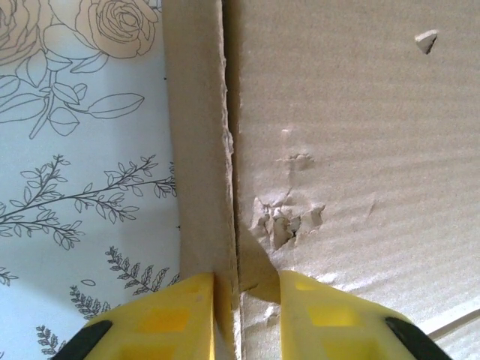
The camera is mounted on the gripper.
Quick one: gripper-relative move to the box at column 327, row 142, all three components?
In gripper coordinates, the offset from the fingertips to the box is 30 millimeters right, 37 millimeters up and 36 millimeters forward.

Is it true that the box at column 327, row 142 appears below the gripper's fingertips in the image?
No.

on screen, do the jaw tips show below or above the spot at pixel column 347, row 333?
In the shot, the jaw tips are above the spot at pixel column 347, row 333.

